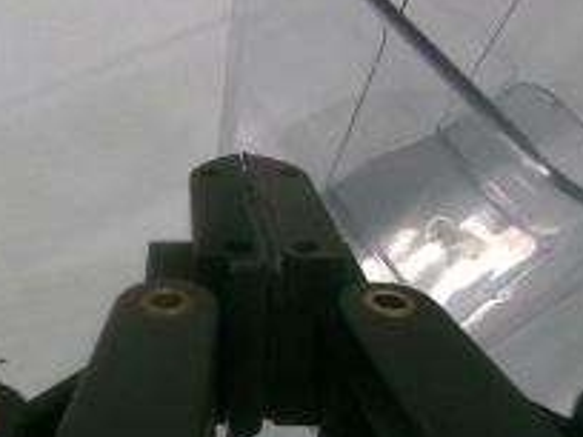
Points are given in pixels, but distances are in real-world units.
The distance of the point at (270, 289) from the point at (507, 369) is about nine centimetres.
The distance of the point at (435, 332) from the point at (187, 98) is about thirteen centimetres.
The distance of the point at (175, 144) from the point at (335, 429) is about eleven centimetres.
Of the point at (270, 289) and the point at (507, 369), the more distant from the viewpoint is the point at (507, 369).
Taking the point at (435, 332) as the reference, the point at (187, 98) is farther away by eleven centimetres.
